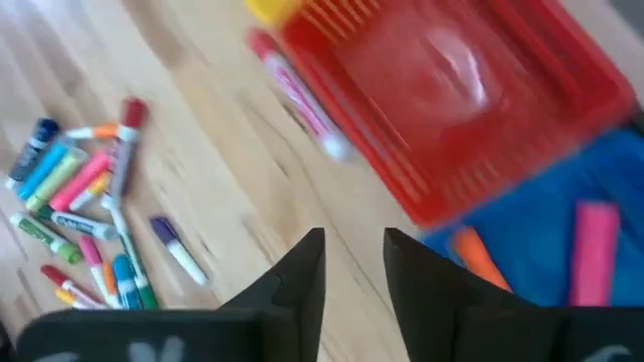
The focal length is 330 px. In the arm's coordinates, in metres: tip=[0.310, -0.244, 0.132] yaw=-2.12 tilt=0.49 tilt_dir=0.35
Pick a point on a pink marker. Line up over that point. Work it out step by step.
Pink marker: at (594, 237)
Going straight down, the gripper lands at: (397, 207)
Error right in the picture: about 0.103 m
Error up in the picture: about -0.017 m
Picture right, in the arm's axes = (cos(yaw), sin(yaw)) = (cos(-2.12), sin(-2.12)) = (-0.522, -0.853)
Picture up, in the arm's axes = (-sin(yaw), cos(yaw)) = (0.853, -0.522)
Move = error right * picture right + error up * picture up = 0.103 * (-0.522, -0.853) + (-0.017) * (0.853, -0.522) = (-0.068, -0.079) m
Goal = tip + move = (0.310, -0.244) + (-0.068, -0.079) = (0.242, -0.323) m
Distance to move = sqrt((-0.068)^2 + (-0.079)^2) = 0.104 m
Lined up before the move (within 0.02 m)? 0.104 >= 0.02, so no
